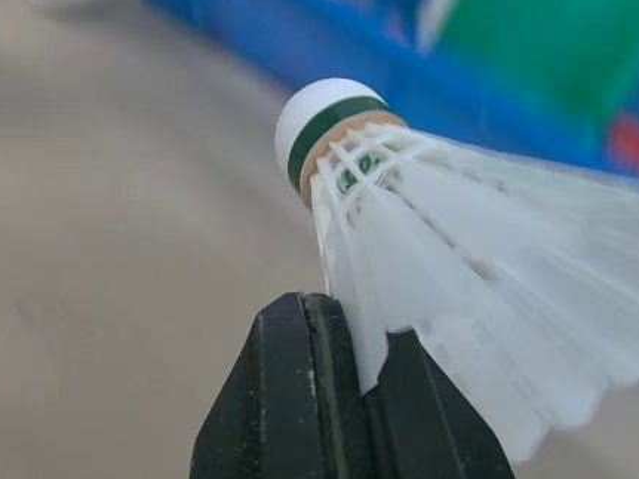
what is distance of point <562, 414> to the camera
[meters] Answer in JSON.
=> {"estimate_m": 0.116}
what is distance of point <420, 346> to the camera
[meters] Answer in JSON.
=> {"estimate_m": 0.073}
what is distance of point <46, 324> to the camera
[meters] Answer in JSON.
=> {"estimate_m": 0.142}
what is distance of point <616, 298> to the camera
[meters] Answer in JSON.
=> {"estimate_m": 0.113}
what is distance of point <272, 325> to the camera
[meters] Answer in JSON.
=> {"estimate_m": 0.072}
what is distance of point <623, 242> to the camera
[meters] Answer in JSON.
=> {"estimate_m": 0.110}
